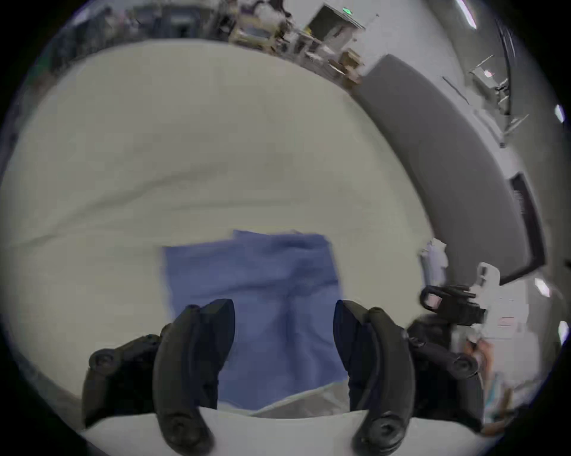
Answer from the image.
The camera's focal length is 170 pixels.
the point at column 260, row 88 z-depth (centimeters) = 44.3
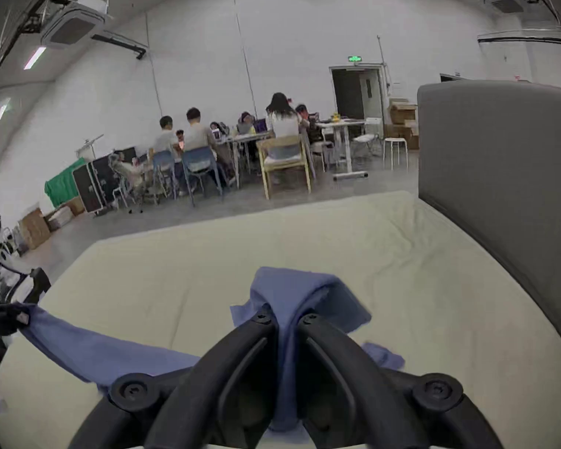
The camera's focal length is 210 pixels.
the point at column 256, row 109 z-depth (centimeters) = 481.9
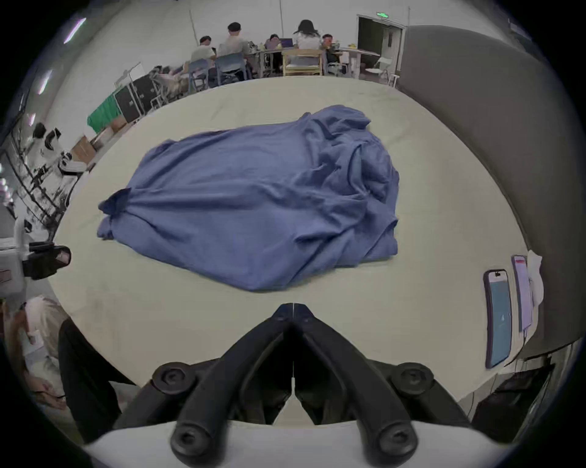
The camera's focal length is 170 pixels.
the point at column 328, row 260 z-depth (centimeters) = 19.7
